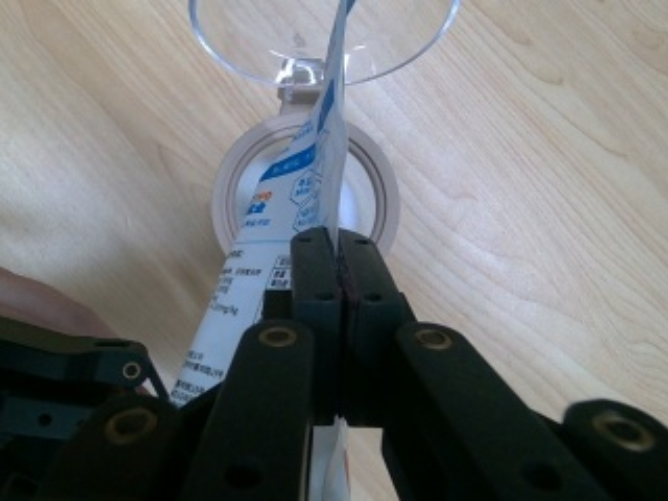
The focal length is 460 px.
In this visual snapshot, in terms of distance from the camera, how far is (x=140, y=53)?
0.265 metres

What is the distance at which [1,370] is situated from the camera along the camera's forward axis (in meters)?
0.096

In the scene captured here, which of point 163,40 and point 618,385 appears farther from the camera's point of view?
point 618,385

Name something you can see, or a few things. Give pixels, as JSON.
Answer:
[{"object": "thin pouch", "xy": [293, 205]}]

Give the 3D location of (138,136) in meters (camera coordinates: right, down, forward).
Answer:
(-0.119, -0.069, 0.265)

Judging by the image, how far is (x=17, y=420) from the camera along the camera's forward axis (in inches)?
3.79

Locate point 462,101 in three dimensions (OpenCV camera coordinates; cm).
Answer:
(8.1, -9.5, 29.8)

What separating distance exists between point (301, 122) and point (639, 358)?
11.03 inches

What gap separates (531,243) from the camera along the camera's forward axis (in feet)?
1.001

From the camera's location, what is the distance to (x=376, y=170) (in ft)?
0.638

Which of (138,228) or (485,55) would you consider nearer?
(138,228)

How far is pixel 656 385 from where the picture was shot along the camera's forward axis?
1.048ft

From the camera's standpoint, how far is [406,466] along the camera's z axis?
7.3 centimetres

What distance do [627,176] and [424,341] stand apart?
0.306 metres

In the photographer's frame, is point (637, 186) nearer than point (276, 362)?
No

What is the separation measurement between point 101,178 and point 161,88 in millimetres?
66

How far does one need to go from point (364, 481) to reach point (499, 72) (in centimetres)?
27.5

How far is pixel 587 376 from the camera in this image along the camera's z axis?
1.023 feet
